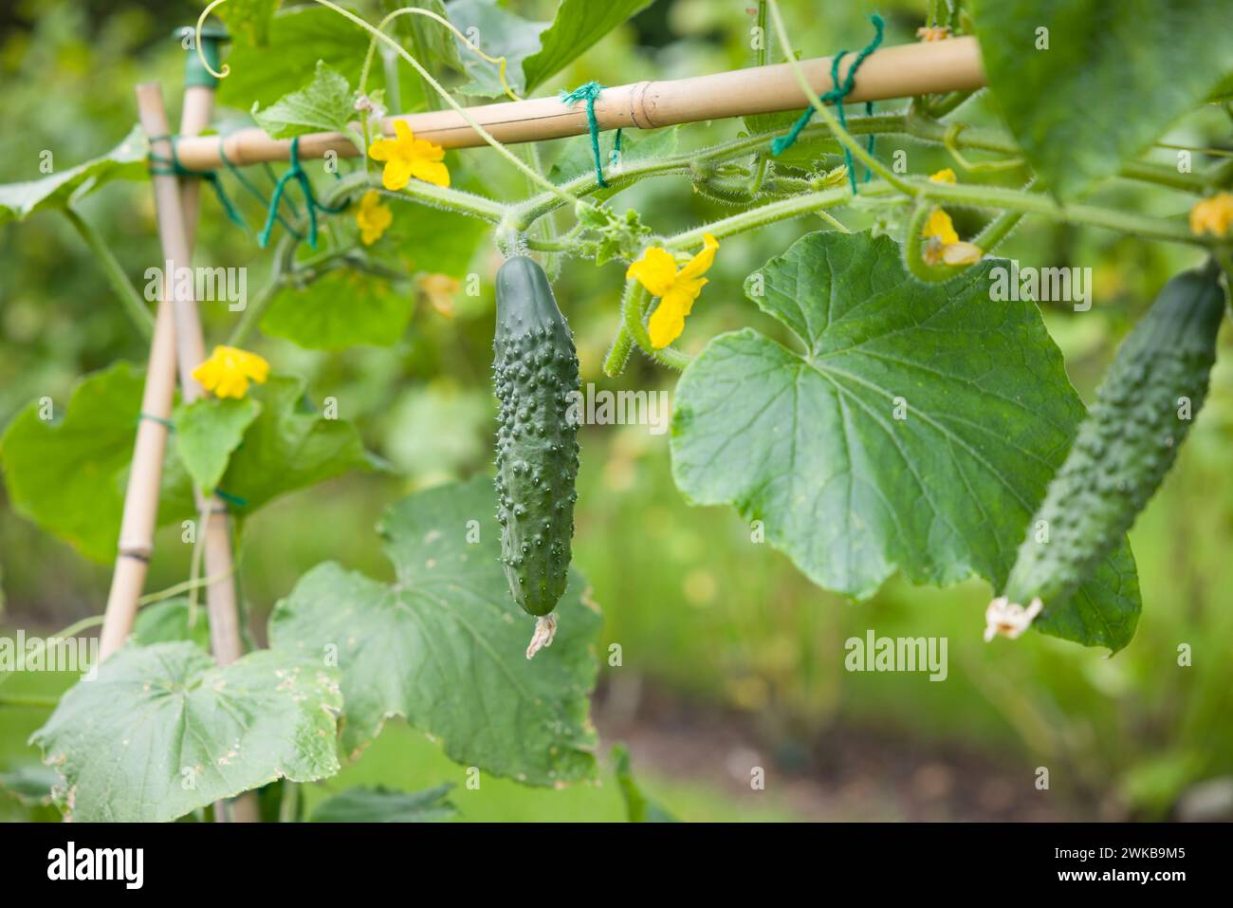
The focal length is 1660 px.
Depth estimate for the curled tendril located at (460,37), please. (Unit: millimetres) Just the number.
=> 615
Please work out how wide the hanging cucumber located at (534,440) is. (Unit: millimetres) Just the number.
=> 26
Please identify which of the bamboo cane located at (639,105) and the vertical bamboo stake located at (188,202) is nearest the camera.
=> bamboo cane
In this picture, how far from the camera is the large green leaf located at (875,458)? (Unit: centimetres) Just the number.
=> 53.4
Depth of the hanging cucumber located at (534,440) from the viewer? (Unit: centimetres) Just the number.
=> 54.3
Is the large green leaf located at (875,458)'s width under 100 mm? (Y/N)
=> N
